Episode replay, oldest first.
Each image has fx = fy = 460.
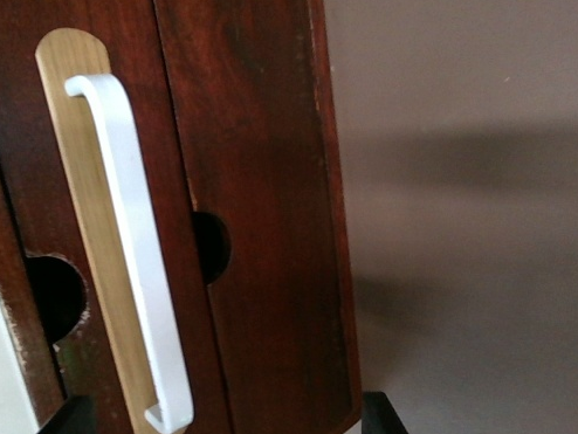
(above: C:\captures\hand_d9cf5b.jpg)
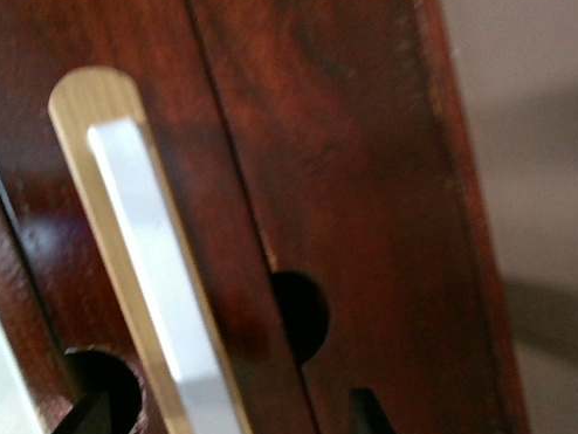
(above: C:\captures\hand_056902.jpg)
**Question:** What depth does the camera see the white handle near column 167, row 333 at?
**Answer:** That's 133 mm.

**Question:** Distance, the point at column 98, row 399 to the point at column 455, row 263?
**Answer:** Looks like 162 mm.

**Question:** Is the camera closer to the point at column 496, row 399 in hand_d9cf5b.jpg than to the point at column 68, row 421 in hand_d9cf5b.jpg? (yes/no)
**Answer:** no

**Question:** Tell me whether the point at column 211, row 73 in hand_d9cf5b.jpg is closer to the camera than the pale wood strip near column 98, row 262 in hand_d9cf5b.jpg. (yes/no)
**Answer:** no

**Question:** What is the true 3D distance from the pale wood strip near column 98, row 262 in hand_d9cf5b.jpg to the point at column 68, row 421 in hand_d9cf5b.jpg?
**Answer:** Roughly 90 mm in a straight line.

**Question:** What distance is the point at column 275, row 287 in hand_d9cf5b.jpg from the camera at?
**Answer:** About 276 mm.

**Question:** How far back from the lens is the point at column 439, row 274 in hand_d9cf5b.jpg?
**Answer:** I'd estimate 267 mm.

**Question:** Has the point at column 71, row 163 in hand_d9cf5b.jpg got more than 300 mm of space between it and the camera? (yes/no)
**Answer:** no

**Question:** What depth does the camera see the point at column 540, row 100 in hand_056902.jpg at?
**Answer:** Close to 180 mm.

